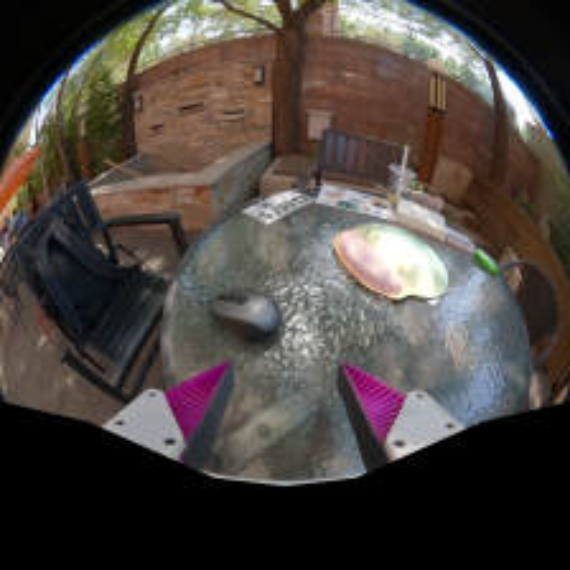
From this vantage point, how far off is pixel (377, 212) in cm? A rough figure will do. Say it as you would aloud.
=> Fifty-two centimetres
What distance is there between pixel (314, 159) and pixel (232, 103) in cm? A rough figure will do. Say it as you would aloud.
=> One hundred fifty centimetres
Distance of pixel (314, 159) from the lens in cm? A rough figure will do. Say it as you would aloud.
=> Two hundred sixty-two centimetres
Can you tell how far pixel (298, 141) is from the camera in cm? A rough figure will do. Say it as you would aloud.
=> Two hundred eighty-four centimetres
What distance separates pixel (125, 141) from pixel (192, 421) in cm? A rough figure will do. Say it as you would aloud.
=> Four hundred seventy-three centimetres
Estimate the camera's range to pixel (125, 141). Give it in cm. A rough figure will do. Say it as you would aloud.
=> Two hundred fifty-nine centimetres
Say whether pixel (370, 197) is located less than 100 centimetres from the camera that shot this. Write 1 for yes and 0 for no.
=> 1
